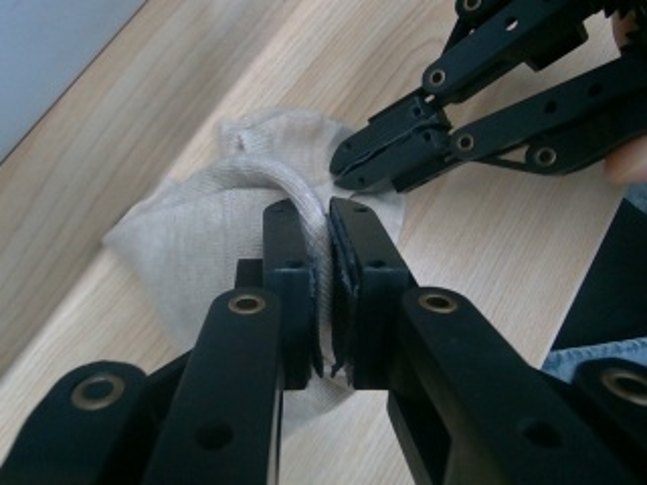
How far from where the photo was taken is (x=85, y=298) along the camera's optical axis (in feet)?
0.47

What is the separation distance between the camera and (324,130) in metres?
0.17

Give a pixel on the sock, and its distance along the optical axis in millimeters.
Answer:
(189, 233), 121 millimeters

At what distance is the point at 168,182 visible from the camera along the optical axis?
0.16 meters

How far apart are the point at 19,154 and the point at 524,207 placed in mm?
206

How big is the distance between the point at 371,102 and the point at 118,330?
134 millimetres

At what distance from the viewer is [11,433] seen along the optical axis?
0.13m

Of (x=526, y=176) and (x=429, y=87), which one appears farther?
(x=526, y=176)

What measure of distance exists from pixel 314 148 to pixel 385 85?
4.9cm

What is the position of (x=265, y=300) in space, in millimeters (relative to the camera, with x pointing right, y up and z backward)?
(-10, -10, -78)

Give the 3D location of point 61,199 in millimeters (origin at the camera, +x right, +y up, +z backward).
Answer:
(-91, 15, -145)

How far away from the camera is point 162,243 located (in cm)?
12.9

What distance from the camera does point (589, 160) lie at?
0.408 feet

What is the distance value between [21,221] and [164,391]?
0.11m

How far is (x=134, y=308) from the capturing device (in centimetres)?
14.9

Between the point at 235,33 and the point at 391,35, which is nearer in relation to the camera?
the point at 235,33

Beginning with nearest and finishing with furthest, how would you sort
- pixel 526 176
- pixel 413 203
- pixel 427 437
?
1. pixel 427 437
2. pixel 413 203
3. pixel 526 176

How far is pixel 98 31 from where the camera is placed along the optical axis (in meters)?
0.14
